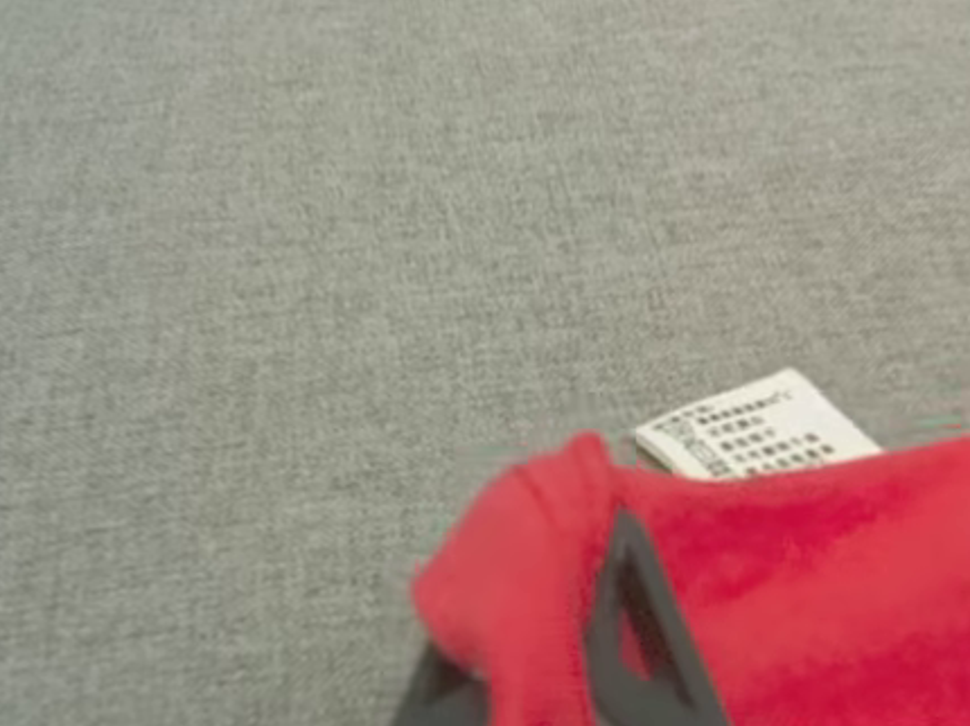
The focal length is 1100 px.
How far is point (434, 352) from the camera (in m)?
0.158
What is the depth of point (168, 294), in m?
0.168
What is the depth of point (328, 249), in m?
0.173
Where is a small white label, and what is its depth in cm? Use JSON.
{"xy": [761, 429], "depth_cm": 14.6}
